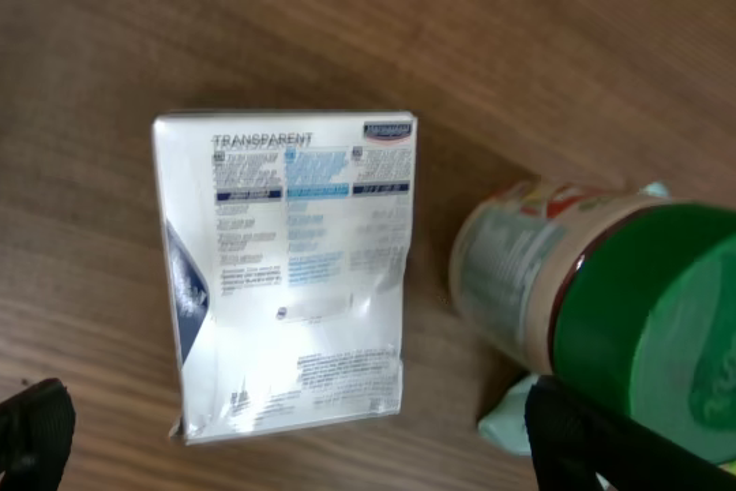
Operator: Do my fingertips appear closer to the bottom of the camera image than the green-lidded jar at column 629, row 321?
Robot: yes
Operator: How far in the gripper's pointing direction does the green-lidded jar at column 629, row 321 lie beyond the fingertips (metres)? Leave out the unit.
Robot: 0.012
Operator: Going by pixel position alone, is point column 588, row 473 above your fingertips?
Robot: no
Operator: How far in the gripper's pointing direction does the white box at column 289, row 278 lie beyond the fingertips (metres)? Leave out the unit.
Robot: 0.054
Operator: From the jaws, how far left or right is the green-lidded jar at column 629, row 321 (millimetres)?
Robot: 76 to the right
